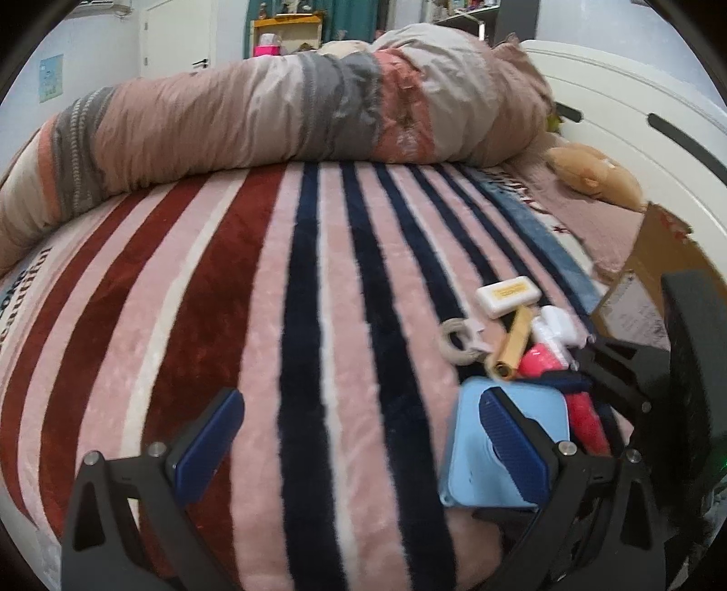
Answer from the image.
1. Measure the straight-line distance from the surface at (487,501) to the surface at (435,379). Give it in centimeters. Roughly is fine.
Around 11 cm.
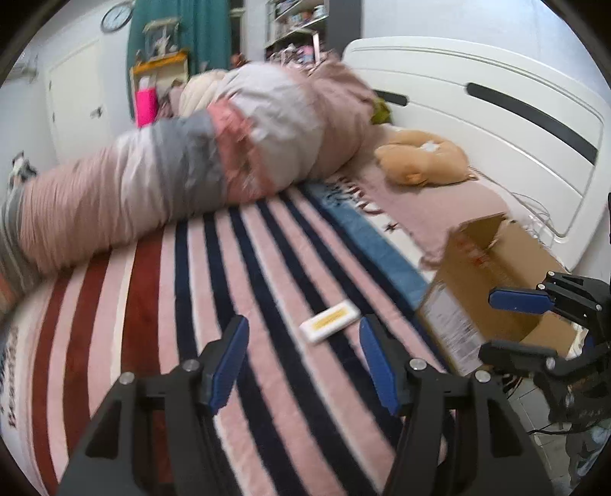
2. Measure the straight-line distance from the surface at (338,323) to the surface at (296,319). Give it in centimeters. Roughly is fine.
Around 6 cm.
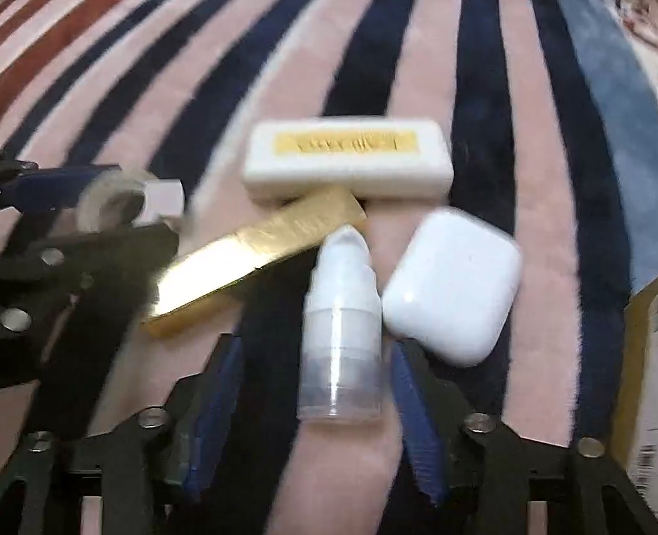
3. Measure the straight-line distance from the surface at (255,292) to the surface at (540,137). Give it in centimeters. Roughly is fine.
Around 16 cm.
